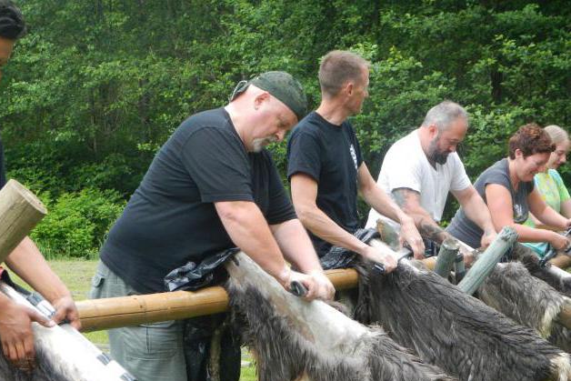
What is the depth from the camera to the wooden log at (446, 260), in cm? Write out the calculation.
Edge pixels: (453, 238), (441, 276)
Actual size parallel to the image plane ≈ 19.8 cm
Size in pixels = √((453 − 441)² + (276 − 238)²) = 40 px
Focal length ≈ 890 px
Depth = focal length × actual size / size in pixels = 890 × 19.8 / 40 = 440.6 cm
